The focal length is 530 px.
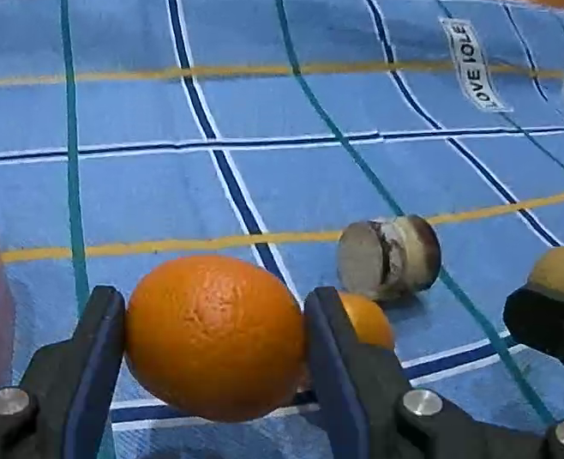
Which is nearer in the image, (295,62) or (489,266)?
(489,266)

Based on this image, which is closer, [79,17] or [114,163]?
[114,163]

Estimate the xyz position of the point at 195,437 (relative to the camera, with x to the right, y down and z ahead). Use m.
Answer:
(-0.026, 0.067, 0.159)

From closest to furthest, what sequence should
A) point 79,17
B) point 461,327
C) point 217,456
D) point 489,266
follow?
point 217,456 < point 461,327 < point 489,266 < point 79,17

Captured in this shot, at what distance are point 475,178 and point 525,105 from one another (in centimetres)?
15.4

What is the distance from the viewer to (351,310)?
0.529 feet

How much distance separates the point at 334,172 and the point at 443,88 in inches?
6.36

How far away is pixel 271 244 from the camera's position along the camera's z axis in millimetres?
232

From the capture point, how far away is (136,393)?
0.550 feet

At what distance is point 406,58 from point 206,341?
0.334 meters

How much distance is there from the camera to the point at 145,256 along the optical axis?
216 millimetres

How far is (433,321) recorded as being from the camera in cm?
21.2

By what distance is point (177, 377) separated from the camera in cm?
11.1

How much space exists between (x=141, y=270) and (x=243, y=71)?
18.9 centimetres

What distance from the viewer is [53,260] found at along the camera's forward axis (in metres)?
0.205

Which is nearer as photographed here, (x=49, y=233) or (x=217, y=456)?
(x=217, y=456)

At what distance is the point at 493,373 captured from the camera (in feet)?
0.639

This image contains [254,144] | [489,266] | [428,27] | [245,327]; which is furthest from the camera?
[428,27]

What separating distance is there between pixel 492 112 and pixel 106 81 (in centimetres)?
28.4

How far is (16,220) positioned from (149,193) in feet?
0.215

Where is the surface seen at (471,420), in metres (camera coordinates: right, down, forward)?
(0.032, 0.032, 0.080)

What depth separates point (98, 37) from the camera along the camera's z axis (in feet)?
1.071

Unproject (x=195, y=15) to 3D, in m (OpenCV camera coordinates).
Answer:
(-0.059, -0.150, 0.345)
